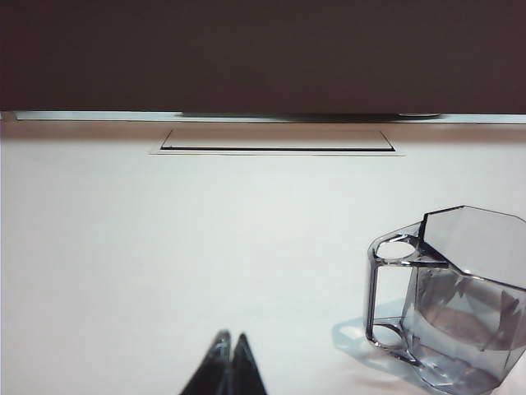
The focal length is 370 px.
Input: Tell me how far the end effector's fingertips are from the mug. Use centimetres.
Output: ~17 cm
